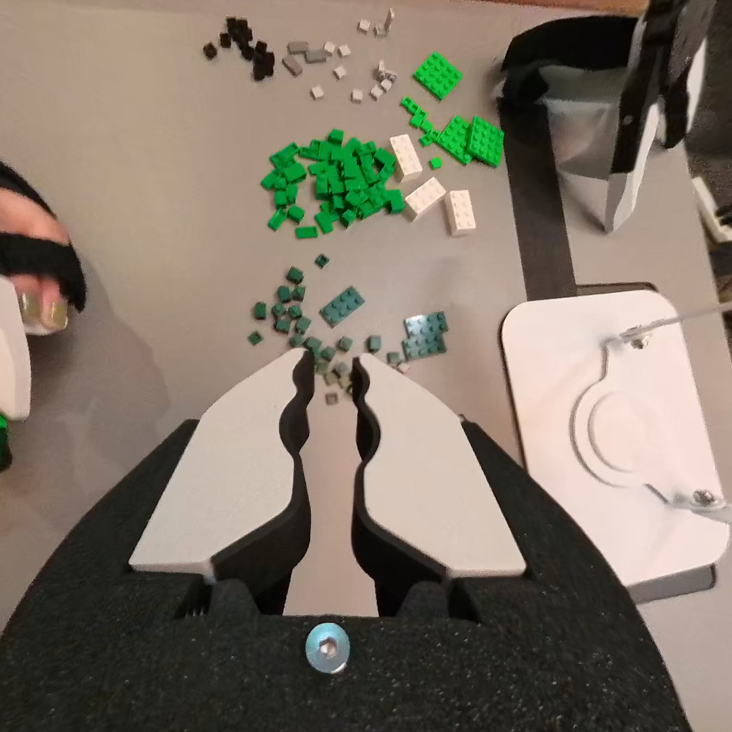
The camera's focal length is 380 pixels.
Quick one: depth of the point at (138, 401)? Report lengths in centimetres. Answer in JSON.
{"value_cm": 24.0}
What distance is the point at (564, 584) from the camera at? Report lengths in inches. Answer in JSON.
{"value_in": 2.4}
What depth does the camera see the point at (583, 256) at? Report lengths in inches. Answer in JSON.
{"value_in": 13.8}
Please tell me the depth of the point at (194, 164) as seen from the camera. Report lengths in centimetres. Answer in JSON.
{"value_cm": 27.9}
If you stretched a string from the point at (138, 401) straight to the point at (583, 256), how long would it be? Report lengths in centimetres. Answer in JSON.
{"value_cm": 37.2}
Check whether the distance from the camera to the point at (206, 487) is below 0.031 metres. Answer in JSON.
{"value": false}
